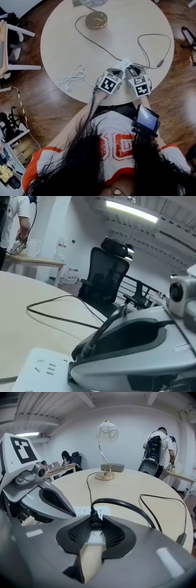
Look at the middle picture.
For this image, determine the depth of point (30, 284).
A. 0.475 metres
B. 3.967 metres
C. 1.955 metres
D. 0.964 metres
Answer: A
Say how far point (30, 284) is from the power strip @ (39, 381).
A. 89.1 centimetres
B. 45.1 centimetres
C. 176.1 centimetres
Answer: B
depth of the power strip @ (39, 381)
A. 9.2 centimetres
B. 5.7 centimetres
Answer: A
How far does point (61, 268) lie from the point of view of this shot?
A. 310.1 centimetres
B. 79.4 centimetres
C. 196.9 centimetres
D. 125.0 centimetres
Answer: C
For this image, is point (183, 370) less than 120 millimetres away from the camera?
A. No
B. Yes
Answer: B
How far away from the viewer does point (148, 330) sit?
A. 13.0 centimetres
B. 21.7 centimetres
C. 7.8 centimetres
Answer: A
